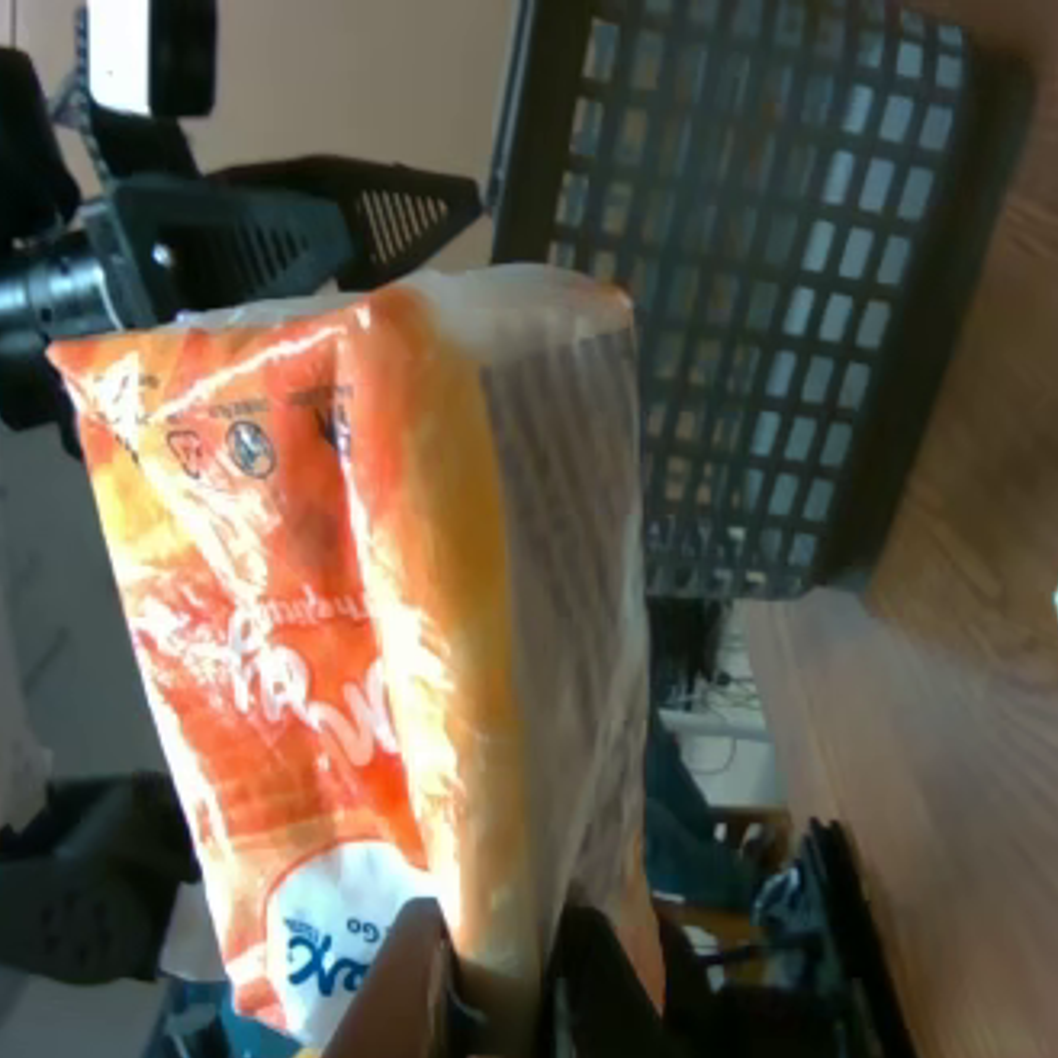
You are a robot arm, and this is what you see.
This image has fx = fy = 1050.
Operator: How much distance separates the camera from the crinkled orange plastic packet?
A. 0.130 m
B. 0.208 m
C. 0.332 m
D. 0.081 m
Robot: D
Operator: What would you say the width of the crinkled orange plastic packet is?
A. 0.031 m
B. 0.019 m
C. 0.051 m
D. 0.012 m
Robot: C
